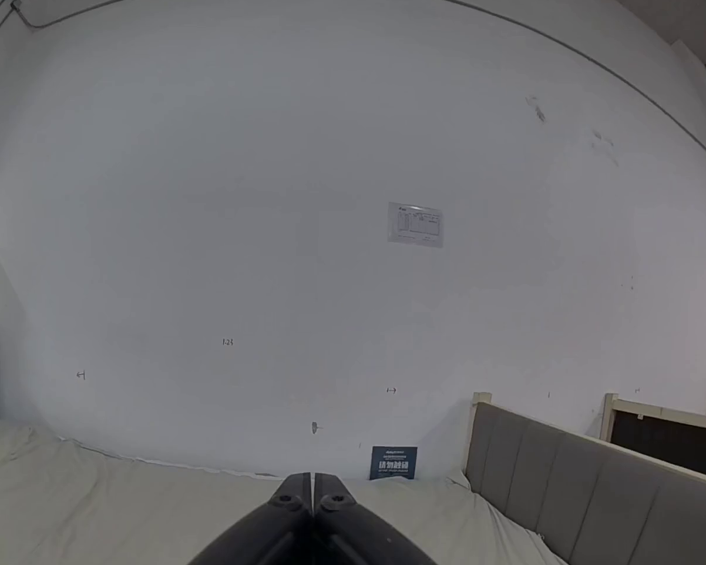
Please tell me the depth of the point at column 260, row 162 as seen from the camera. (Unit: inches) 49.2 inches
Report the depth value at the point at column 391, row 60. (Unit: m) 1.448 metres
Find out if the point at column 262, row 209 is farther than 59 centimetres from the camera Yes
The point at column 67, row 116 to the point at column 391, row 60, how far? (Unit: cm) 166.2 centimetres
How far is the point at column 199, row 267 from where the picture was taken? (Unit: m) 1.147 metres
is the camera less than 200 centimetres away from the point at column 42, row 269 Yes
